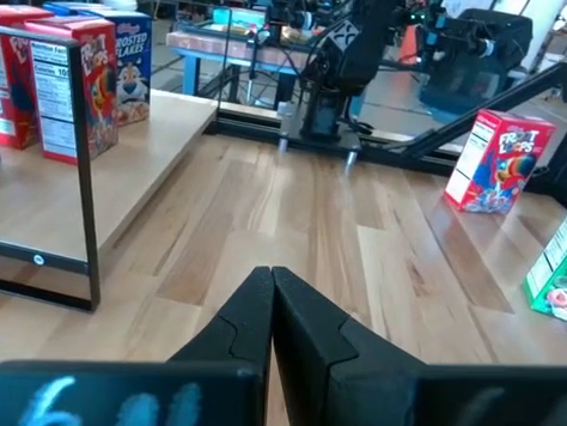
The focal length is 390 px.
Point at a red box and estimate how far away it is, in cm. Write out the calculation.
Location: (508, 138)
Endpoints: (476, 210), (519, 116)
Span in the image = √((519 - 476)² + (210 - 116)²) = 103 px
Physical span ≈ 12.2 cm
Depth = focal length · physical span / span in the image = 390 · 12.2 / 103 = 46.2 cm
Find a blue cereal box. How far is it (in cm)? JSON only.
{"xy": [132, 22], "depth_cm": 41.3}
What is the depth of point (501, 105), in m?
0.526
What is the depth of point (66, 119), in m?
0.344
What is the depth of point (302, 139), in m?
0.592
